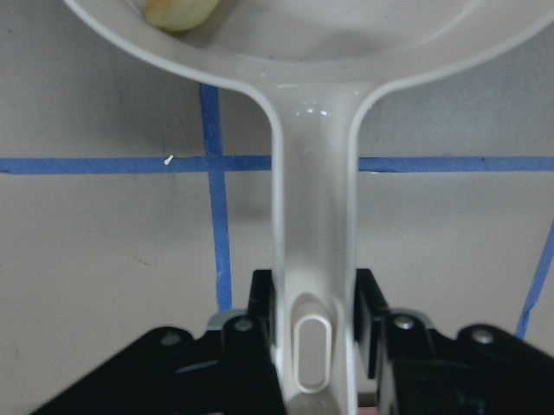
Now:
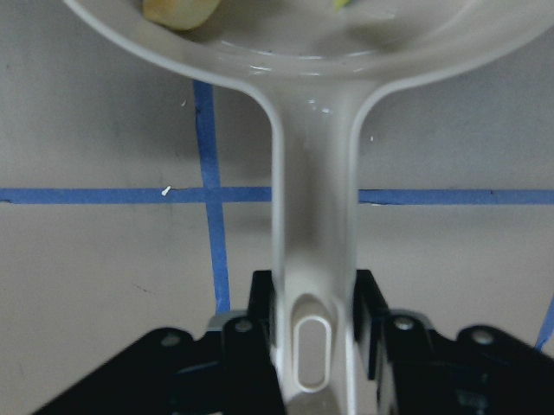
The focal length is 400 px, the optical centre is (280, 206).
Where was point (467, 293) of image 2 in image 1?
[461, 259]
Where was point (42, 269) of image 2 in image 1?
[40, 243]
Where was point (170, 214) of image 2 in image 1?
[172, 184]
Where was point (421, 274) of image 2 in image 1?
[417, 241]
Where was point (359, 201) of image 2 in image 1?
[358, 169]
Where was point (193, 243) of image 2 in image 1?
[195, 213]
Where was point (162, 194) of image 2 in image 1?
[164, 163]
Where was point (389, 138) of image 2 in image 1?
[387, 106]
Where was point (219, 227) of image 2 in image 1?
[221, 197]
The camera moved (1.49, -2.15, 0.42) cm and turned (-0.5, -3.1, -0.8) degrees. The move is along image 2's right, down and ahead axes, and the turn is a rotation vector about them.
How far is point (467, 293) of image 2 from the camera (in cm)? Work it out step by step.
Same point in image 1: (461, 259)
Lens distortion: small
Without the rotation = (461, 259) rotated by (0.5, 3.1, 0.8) degrees = (487, 260)
Shift in y = 260 - 293 = -33 px
Pixels from centre = 260 - 206 = 54 px
Depth = (focal length * move down - pixels from centre * move ahead) / shift = (400 * (-2.15) - 54 * 0.42) / (-33) = (-860 - 22.68) / (-33) = -882.68 / (-33) = 26.7 cm
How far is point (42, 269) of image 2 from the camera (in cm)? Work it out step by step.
Same point in image 1: (40, 243)
Lens distortion: small
Without the rotation = (40, 243) rotated by (0.5, 3.1, 0.8) degrees = (68, 235)
Shift in y = 235 - 269 = -34 px
Pixels from centre = 235 - 206 = 29 px
Depth = (focal length * move down - pixels from centre * move ahead) / shift = (400 * (-2.15) - 29 * 0.42) / (-34) = (-860 - 12.18) / (-34) = -872.18 / (-34) = 25.7 cm
